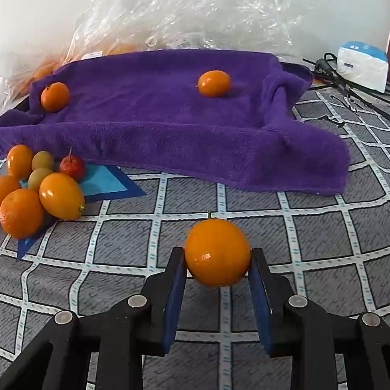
depth from camera for the checked bedspread near (332, 248)
In centimeters, please. Answer in JSON. -> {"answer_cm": 13}
Tell me which of the surface at (343, 9) and the surface at (313, 235) sits nearer to the lens. Answer in JSON. -> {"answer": "surface at (313, 235)"}
Depth estimate for the purple towel near (172, 128), please. In centimeters, please. Answer in JSON. -> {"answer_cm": 17}
Pick the farther one: the surface at (307, 46) or the surface at (133, 311). Answer in JSON. -> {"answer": "surface at (307, 46)"}
Is the surface at (330, 176) or is the surface at (109, 292) the farther one from the camera? Answer in JSON. -> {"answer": "surface at (330, 176)"}
From the purple towel near (172, 128), how far is the checked bedspread near (332, 248), in centimeters? Answer in JSON. -> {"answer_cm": 13}
Estimate the distance that separates the surface at (343, 9) and the surface at (307, 46). In centimeters, please. Answer in JSON. -> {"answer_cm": 13}
